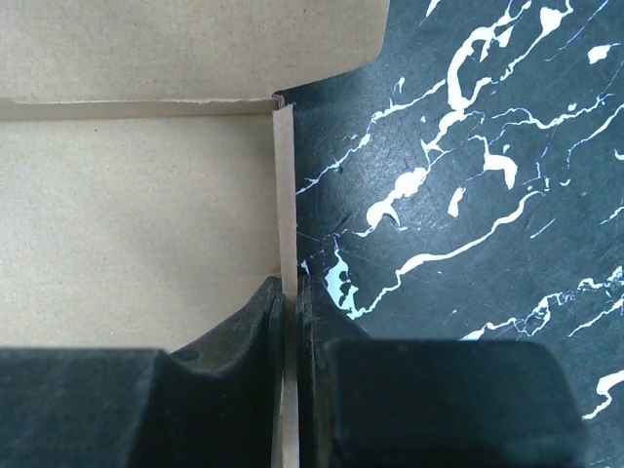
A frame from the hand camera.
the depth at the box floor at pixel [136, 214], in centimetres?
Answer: 14.3 centimetres
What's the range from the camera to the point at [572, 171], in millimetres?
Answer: 141 millimetres
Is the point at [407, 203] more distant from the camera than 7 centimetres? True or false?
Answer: True
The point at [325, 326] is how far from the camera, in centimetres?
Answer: 8.9 centimetres
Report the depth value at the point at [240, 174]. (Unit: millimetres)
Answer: 139 millimetres
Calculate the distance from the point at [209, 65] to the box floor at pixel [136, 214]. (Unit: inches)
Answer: 2.4 inches
